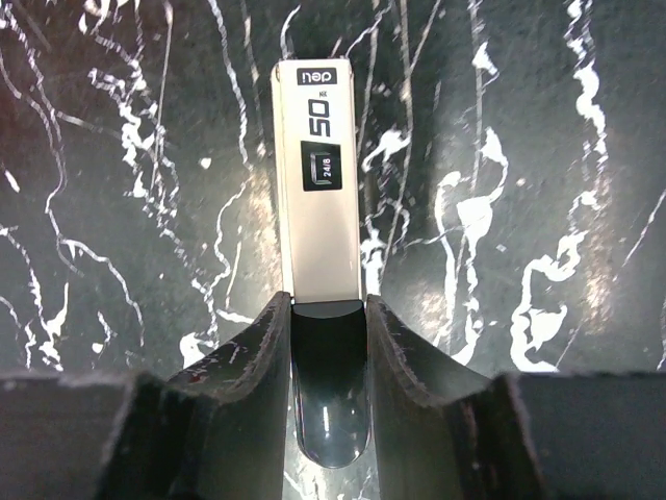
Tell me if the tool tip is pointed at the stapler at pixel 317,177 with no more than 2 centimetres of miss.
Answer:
Nope.
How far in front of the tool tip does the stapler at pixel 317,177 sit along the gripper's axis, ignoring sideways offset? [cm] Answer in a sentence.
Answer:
Measured along the approach axis, the fingertips are short of the stapler at pixel 317,177 by 3.0 centimetres.
